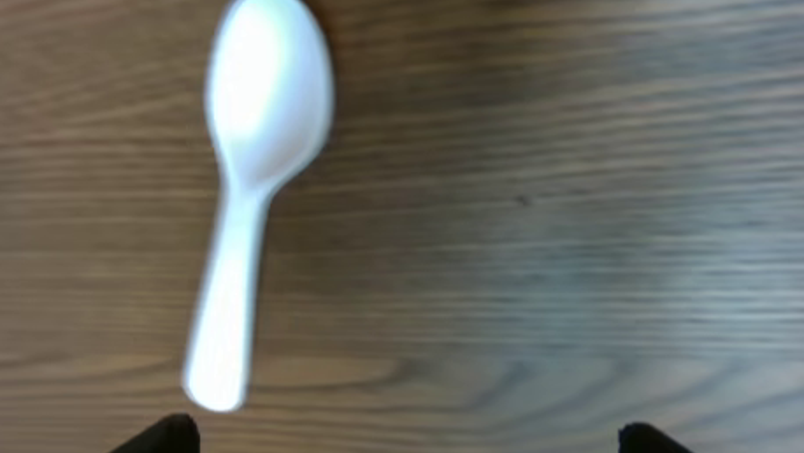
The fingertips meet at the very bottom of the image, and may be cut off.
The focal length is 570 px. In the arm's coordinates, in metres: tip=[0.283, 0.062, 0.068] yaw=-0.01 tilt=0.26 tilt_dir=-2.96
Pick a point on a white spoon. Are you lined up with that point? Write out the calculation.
White spoon: pixel (267, 92)
Where the gripper would land: (479, 232)
Offset right in the picture ≈ -0.055 m
Offset up in the picture ≈ 0.037 m
Picture right, in the arm's axes = (cos(yaw), sin(yaw)) = (cos(-0.01), sin(-0.01)) = (1.000, -0.010)
Picture up, in the arm's axes = (-sin(yaw), cos(yaw)) = (0.010, 1.000)
Move = offset right × picture right + offset up × picture up = -0.055 × (1.000, -0.010) + 0.037 × (0.010, 1.000) = (-0.055, 0.038) m
Target = tip + move = (0.283, 0.062) + (-0.055, 0.038) = (0.228, 0.100) m
Length of the move = √((-0.055)² + 0.038²) = 0.067 m
Lined up (within 0.02 m)? 0.067 ≥ 0.02, so no
